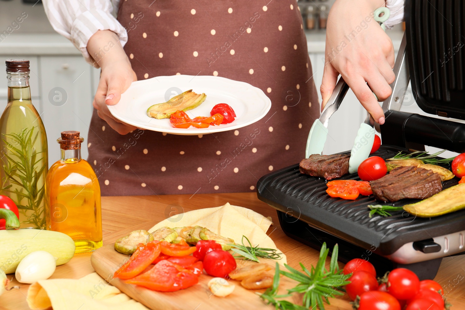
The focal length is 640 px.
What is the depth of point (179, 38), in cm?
116.5
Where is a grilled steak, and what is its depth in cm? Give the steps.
Position in the image: (407, 184)
Edge pixels: (371, 188), (440, 180)
Size in the image = √((440 − 371)² + (188 − 180)²) = 69 px
True size ≈ 8.8 cm
Depth = focal length × true size ÷ size in the image = 640 × 8.8 ÷ 69 = 81.6 cm
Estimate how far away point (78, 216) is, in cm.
85.4
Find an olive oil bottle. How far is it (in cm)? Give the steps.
Position in the image: (74, 196)
Edge pixels: (64, 132), (82, 252)
Size in the image = √((82 − 64)² + (252 − 132)²) = 121 px
True size ≈ 16.1 cm
Depth = focal length × true size ÷ size in the image = 640 × 16.1 ÷ 121 = 85.2 cm
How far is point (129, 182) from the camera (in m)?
1.184
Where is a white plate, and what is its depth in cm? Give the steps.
Position in the image: (176, 85)
Edge pixels: (108, 106), (270, 100)
Size in the image = √((270 − 108)² + (106 − 100)²) = 162 px
True size ≈ 27.6 cm
Depth = focal length × true size ÷ size in the image = 640 × 27.6 ÷ 162 = 109.0 cm
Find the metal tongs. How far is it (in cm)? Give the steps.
Position in the image: (333, 106)
Edge pixels: (350, 172), (380, 7)
Size in the image = √((380 − 350)² + (172 − 7)²) = 168 px
True size ≈ 25.1 cm
Depth = focal length × true size ÷ size in the image = 640 × 25.1 ÷ 168 = 95.6 cm
